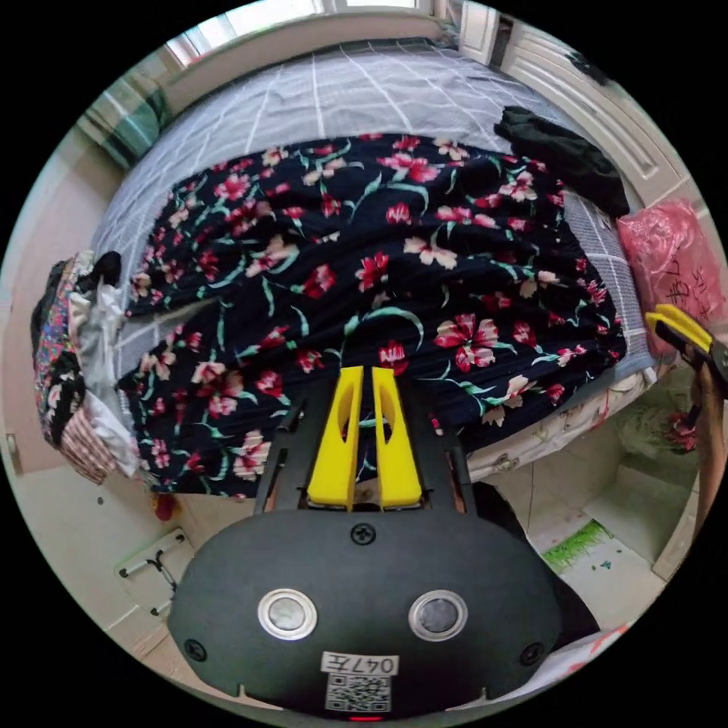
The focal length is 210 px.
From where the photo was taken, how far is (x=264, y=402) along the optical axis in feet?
0.84

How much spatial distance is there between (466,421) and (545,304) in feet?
0.67

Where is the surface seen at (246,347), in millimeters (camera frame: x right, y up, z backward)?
(-155, 29, -248)

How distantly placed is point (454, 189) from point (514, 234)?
0.11 meters

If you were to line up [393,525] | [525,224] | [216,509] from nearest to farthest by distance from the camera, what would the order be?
[393,525]
[525,224]
[216,509]

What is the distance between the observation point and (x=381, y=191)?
0.24 meters

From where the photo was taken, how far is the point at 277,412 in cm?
25.6

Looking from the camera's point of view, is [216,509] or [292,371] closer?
[292,371]

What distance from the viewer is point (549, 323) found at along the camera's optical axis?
233 millimetres

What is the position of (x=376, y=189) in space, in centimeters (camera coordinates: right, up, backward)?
(1.2, 25.6, -23.9)

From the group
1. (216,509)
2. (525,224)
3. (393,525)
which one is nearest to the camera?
(393,525)

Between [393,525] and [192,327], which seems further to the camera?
[192,327]

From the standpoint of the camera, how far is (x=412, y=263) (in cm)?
23.2

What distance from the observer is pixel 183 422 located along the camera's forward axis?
26.5 centimetres

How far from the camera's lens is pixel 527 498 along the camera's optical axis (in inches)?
29.26

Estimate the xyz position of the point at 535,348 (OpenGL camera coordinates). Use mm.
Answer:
(227, 30, -237)

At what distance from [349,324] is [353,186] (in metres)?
0.21

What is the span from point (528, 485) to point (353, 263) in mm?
1161

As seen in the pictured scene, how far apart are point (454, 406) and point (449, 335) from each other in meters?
0.08

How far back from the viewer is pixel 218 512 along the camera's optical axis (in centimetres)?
82.5

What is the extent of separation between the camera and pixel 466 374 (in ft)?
0.79

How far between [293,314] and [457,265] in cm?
21.0
